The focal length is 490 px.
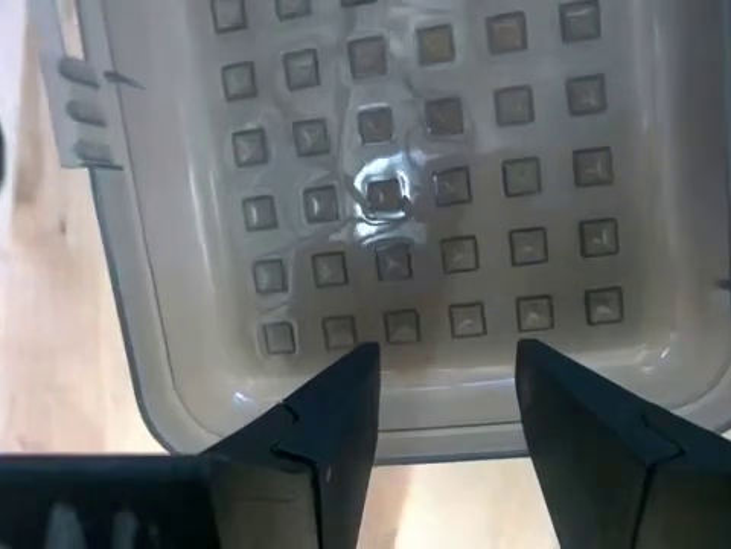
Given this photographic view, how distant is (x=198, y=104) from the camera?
0.131 metres

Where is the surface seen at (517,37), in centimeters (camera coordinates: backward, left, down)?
(-11.3, -3.6, -5.6)

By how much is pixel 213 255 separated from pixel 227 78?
46 mm

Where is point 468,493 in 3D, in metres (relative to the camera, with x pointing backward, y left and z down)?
(-0.134, -0.029, 0.061)

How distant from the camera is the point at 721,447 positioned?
0.188ft

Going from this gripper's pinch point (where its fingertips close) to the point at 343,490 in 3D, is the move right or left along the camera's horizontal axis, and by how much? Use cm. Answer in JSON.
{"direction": "left", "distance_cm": 2.2}

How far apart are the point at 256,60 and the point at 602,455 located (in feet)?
0.382

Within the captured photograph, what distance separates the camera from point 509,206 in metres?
0.119

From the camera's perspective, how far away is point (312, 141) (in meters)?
0.127

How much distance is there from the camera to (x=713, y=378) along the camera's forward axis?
0.111m

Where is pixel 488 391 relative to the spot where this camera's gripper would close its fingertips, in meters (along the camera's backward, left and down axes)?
(-0.018, -0.013, 0.010)

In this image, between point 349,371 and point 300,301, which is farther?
point 300,301

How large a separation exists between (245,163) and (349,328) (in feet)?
0.166

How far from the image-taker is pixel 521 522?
132mm

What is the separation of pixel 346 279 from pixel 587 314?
62mm

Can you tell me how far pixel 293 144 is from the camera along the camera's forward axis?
12.8 cm

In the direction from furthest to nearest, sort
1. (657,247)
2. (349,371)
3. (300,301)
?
1. (300,301)
2. (657,247)
3. (349,371)

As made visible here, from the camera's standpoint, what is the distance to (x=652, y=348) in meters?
0.117

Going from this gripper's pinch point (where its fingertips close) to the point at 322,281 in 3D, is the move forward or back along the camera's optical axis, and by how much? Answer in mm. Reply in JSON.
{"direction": "forward", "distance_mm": 23}

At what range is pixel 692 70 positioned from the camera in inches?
4.10

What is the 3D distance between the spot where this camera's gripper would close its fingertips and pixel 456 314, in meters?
0.020

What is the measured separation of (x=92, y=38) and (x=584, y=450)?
0.438 feet

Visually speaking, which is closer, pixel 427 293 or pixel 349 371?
pixel 349 371

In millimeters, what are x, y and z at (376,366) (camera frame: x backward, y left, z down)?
(-95, -2, 18)

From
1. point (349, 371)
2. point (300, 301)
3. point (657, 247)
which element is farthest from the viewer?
point (300, 301)

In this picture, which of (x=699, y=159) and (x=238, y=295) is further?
(x=238, y=295)

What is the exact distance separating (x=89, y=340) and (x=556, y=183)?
141 millimetres
